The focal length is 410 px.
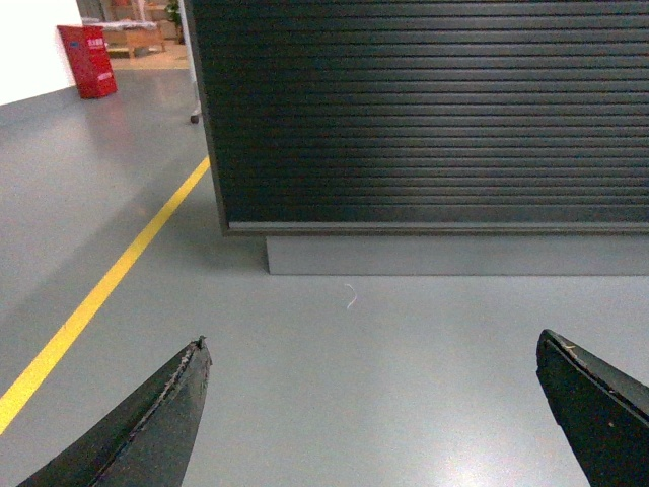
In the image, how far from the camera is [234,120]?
33.79 inches

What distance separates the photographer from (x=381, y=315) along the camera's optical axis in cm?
95.5

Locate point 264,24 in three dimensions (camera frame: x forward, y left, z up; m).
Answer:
(0.767, 0.134, 0.429)

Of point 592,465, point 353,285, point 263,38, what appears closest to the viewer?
point 592,465

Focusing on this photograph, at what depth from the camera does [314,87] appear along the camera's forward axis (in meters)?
0.82

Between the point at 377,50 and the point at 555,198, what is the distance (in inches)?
20.35

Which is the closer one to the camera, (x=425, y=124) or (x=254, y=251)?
(x=425, y=124)

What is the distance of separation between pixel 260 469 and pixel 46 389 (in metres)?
0.47

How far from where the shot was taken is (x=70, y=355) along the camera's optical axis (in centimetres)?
85.7

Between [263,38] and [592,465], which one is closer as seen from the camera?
[592,465]

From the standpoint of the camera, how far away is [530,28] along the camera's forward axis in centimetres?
76.1

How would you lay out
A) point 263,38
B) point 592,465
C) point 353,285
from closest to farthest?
point 592,465 < point 263,38 < point 353,285

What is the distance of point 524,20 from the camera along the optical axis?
754 millimetres

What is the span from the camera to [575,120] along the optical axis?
84.0cm

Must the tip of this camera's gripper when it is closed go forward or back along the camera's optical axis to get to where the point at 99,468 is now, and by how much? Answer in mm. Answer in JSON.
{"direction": "back", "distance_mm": 37}

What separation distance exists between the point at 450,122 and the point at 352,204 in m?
0.27

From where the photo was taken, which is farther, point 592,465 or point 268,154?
point 268,154

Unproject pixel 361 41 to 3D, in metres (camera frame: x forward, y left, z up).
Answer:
(0.778, -0.051, 0.404)

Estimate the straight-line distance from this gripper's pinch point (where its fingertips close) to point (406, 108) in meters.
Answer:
0.81

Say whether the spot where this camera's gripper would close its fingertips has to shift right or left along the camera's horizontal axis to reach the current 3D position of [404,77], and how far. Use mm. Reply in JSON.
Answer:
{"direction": "right", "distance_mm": 129}

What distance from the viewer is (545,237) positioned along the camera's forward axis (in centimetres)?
103.1

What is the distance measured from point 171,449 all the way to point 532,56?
3.008 feet

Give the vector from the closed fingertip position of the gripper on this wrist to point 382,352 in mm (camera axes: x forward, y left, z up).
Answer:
(755, -92, -190)

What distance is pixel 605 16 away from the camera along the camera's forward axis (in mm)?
749

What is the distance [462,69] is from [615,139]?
368 millimetres

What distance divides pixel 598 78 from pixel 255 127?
2.291ft

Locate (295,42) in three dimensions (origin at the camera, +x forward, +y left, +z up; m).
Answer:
(0.780, 0.076, 0.403)
